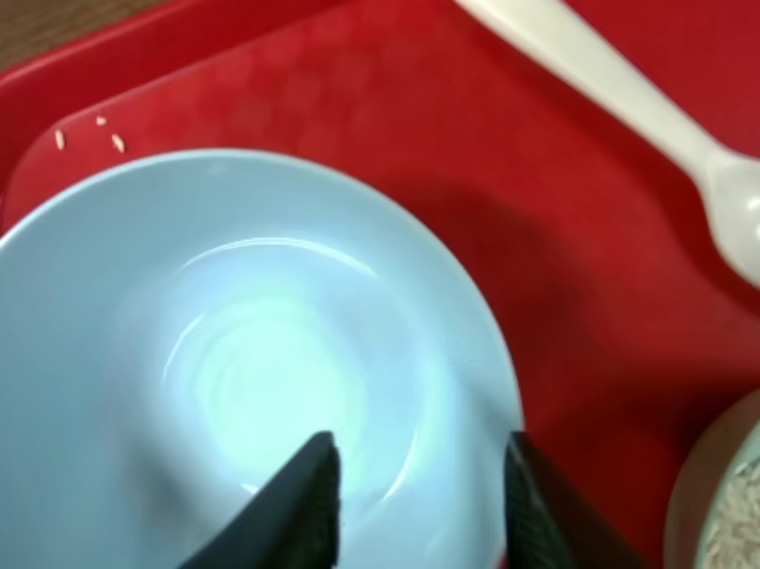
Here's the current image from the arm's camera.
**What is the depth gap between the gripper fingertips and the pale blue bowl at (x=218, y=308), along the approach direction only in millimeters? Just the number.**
52

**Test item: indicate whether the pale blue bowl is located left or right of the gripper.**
left

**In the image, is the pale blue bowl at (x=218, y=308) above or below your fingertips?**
above

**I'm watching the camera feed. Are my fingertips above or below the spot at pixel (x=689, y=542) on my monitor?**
above

